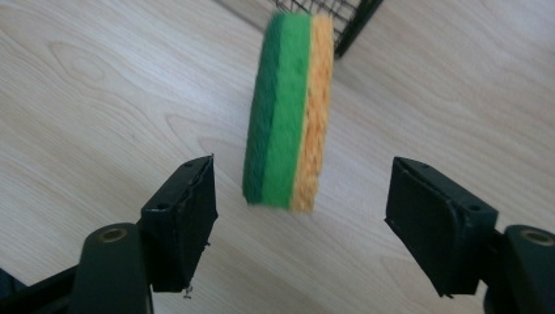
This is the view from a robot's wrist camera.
- viewer distance to point column 380, row 209: 0.199 m
- distance between point column 331, row 122 and point column 259, row 258: 0.107 m
- estimated depth of point column 348, row 233: 0.195 m
- 3D distance between point column 380, row 209 and point column 348, row 233: 0.028 m
- viewer distance to point column 347, row 69: 0.213 m
- range point column 466, row 301 to point column 347, row 69: 0.182 m
- measured depth of point column 466, row 301: 0.193 m
- lens-to-point column 331, row 122 distance: 0.206 m
